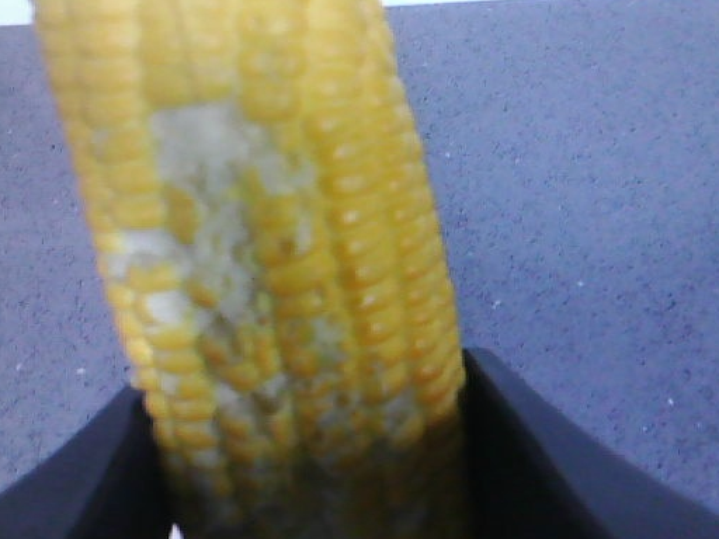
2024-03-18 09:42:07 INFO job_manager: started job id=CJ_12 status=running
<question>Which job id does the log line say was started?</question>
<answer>The job id is CJ_12</answer>
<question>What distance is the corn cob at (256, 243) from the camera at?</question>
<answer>0.088 meters</answer>
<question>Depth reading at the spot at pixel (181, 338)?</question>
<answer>0.093 meters</answer>
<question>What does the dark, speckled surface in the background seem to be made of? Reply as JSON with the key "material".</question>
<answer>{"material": "stone"}</answer>
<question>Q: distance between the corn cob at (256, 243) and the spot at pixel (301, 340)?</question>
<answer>0.015 meters</answer>
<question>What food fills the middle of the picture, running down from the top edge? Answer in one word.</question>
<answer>Corn</answer>
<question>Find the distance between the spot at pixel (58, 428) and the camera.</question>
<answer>0.407 meters</answer>
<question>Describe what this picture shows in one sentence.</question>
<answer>A close-up of a yellow corn cob with some whitish patches, held between dark gripper fingers above a dark speckled surface.</answer>
